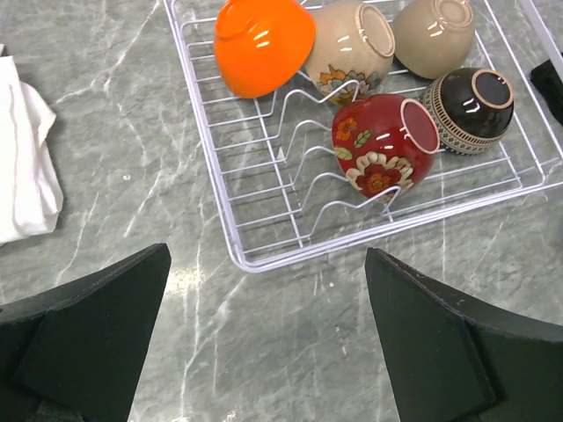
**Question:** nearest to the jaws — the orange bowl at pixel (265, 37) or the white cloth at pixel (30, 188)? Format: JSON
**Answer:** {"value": "orange bowl"}

